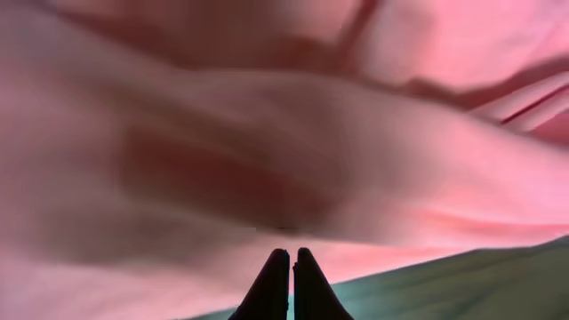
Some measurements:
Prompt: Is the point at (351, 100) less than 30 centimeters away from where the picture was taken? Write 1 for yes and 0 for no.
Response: 1

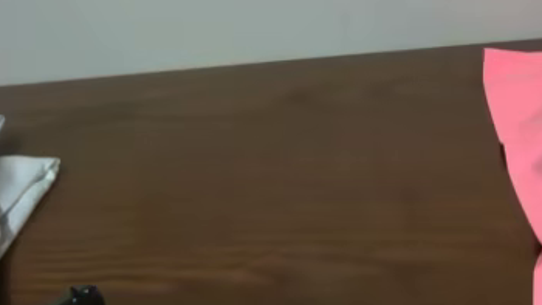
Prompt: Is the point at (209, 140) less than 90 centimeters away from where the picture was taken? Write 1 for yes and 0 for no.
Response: 1

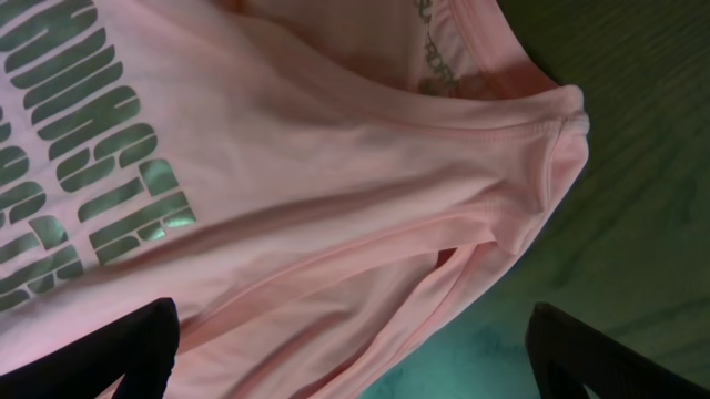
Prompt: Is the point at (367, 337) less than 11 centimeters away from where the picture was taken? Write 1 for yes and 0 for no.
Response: 0

